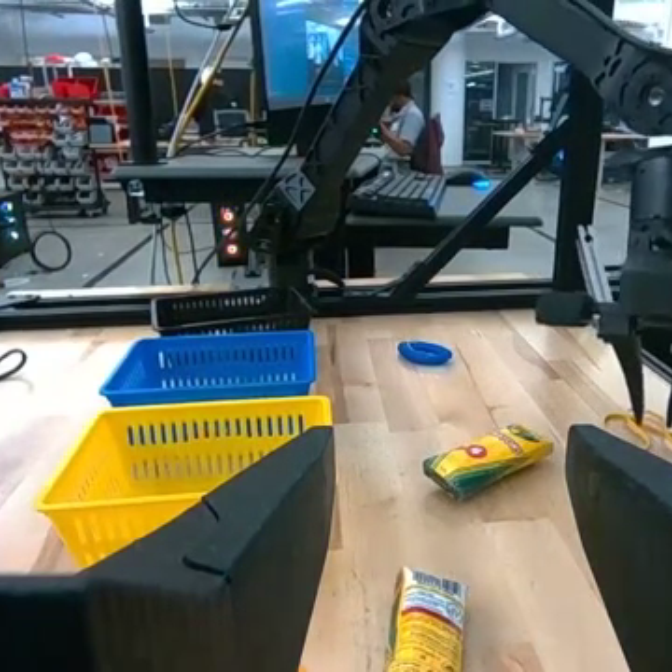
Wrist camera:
- Wrist camera view: which way, up or down, to aim the gripper at the yellow packet at x=430, y=596?
= down
- Project the fingertip-to-yellow packet at x=430, y=596 vector onto the approach axis: how long is it, in centimeters? Digits only.
= 13.2
